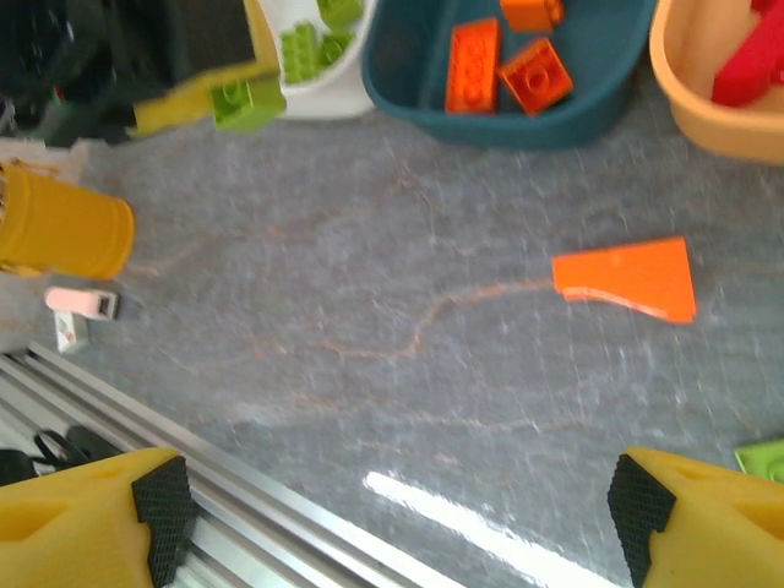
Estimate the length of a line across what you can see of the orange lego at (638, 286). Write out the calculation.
Physical size ≈ 7.0 cm
Edge pixels: (564, 298), (693, 278)
Size in the image = sqrt((693 - 564)^2 + (298 - 278)^2) = 131 px
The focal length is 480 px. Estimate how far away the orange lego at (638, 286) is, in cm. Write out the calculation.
Distance = focal length * physical size / size in the image = 480 * 7.0 / 131 = 25.6 cm
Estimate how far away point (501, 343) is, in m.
0.30
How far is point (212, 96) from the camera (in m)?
0.23
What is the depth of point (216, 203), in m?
0.44
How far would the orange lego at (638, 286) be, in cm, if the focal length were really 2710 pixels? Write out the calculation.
Distance = focal length * physical size / size in the image = 2710 * 7.0 / 131 = 144.8 cm
